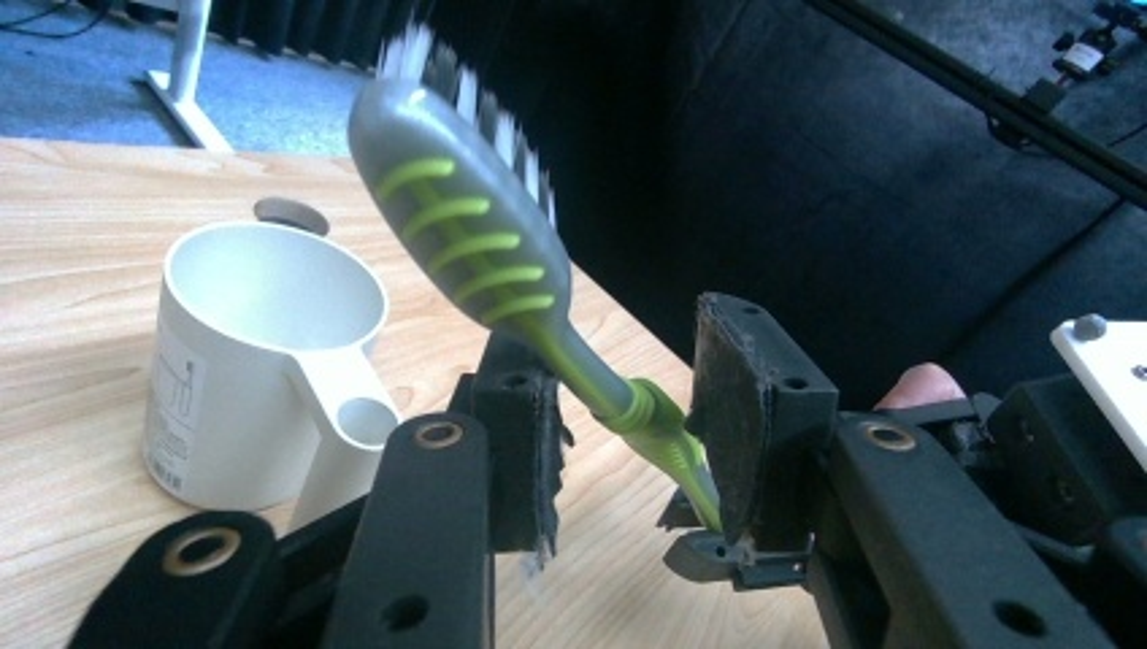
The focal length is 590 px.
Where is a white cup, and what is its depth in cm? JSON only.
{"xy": [271, 415], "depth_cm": 20.3}
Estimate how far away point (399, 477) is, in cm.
6.6
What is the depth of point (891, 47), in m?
0.952
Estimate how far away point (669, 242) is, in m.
1.301
